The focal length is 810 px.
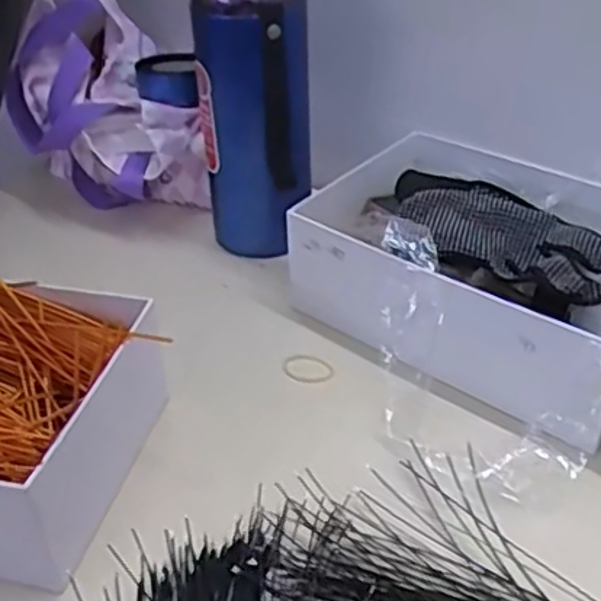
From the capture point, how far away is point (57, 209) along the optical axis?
703 mm

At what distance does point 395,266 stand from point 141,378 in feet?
0.533

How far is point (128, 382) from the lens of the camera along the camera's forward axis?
43.4 centimetres

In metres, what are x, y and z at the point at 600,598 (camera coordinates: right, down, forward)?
(0.144, 0.143, 0.389)

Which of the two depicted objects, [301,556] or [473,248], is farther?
[473,248]

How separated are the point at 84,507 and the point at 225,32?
1.042ft

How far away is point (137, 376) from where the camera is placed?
1.445 feet

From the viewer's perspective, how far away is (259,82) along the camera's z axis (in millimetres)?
558

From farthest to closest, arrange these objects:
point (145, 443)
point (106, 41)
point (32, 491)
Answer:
point (106, 41) → point (145, 443) → point (32, 491)

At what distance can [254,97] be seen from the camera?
1.858ft

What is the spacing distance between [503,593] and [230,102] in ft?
1.200

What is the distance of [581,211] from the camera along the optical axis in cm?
55.4

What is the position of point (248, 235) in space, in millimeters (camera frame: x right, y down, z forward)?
(-41, -51, 635)

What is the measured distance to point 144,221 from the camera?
0.703 m

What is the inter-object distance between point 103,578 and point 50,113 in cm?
39.8

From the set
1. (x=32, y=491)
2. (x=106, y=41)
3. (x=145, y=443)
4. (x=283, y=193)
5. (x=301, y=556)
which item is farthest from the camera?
(x=106, y=41)

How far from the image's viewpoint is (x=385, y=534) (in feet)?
1.365

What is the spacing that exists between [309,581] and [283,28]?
1.105 feet

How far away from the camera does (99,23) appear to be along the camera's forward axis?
657 millimetres

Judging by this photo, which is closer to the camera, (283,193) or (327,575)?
(327,575)

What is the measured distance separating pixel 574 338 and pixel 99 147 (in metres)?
0.392

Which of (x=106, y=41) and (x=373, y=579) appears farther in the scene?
(x=106, y=41)

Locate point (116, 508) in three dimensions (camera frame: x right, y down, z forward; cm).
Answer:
(-10.1, 11.4, 43.8)
